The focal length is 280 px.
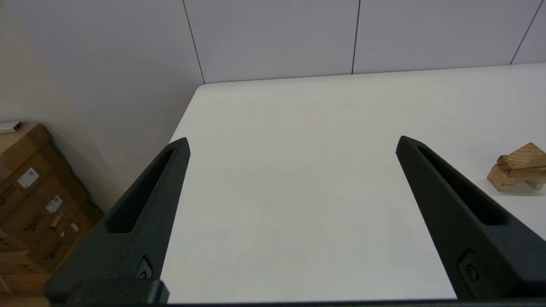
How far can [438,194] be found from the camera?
91 millimetres

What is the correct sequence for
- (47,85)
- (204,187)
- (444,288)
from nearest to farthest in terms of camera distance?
1. (444,288)
2. (204,187)
3. (47,85)

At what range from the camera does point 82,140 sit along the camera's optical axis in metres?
0.953

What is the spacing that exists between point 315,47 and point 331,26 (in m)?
0.062

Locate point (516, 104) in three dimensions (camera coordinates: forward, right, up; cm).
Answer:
(57.3, 50.4, 11.2)

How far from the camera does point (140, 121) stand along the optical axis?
2.740 feet

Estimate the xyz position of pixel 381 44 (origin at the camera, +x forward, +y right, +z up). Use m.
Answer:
(0.676, 0.257, 0.278)

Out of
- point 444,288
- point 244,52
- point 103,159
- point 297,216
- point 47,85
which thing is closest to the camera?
point 444,288

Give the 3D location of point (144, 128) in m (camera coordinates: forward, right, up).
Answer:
(0.852, -0.413, 0.090)

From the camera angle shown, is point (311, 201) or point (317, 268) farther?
point (311, 201)

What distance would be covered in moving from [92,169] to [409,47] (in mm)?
1147

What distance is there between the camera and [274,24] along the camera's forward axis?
649mm

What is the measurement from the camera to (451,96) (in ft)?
2.006

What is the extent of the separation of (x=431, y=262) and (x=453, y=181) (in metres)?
0.294

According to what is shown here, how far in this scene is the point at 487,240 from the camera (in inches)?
2.72

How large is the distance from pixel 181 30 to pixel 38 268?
0.947 m

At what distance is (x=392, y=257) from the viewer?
33.6 centimetres

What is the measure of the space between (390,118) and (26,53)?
3.185ft

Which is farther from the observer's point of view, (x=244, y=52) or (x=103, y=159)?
(x=103, y=159)

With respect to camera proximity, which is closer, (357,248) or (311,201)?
(357,248)

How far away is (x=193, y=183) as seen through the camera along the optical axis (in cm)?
45.4

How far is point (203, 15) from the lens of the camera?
2.096ft

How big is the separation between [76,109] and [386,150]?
0.869 metres
